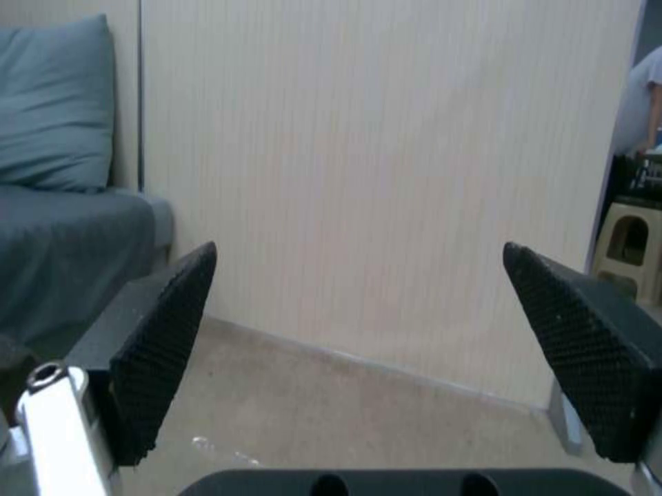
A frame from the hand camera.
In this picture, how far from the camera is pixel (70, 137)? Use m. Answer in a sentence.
Its depth is about 0.964 m.

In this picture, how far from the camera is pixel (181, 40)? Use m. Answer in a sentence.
Its depth is about 1.010 m.

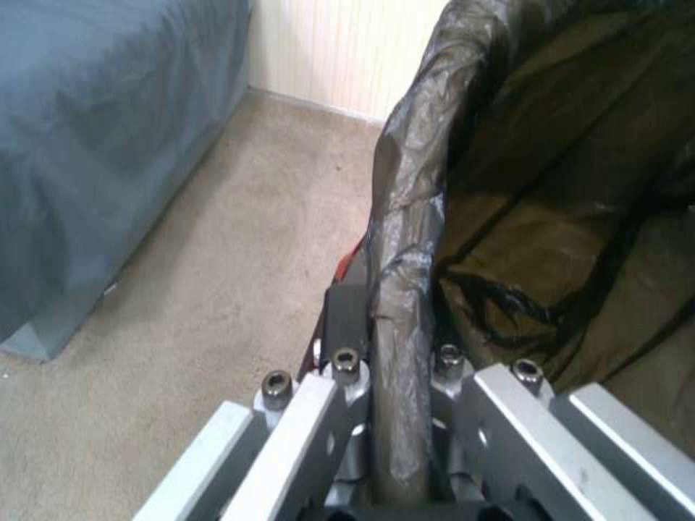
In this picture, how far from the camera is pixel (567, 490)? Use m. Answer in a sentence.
Its depth is about 0.064 m.

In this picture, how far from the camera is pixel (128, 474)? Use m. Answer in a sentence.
Its depth is about 0.457 m.

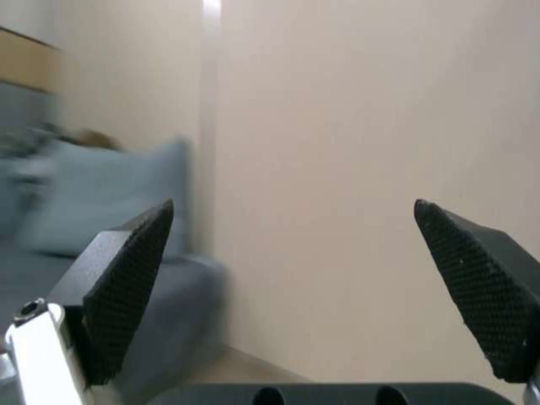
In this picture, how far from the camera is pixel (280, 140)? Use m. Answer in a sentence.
Its depth is about 1.001 m.

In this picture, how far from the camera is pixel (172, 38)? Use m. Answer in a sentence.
Its depth is about 1.220 m.

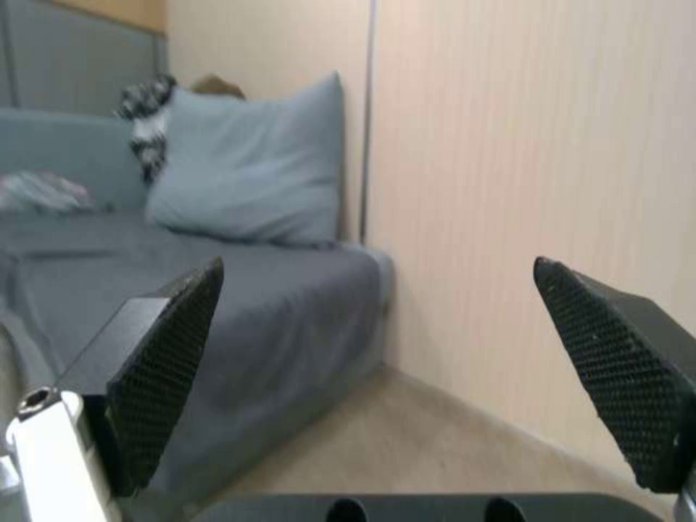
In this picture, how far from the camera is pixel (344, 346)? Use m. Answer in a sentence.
Its depth is about 0.906 m.

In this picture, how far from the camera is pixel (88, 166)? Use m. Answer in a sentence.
Its depth is about 1.476 m.

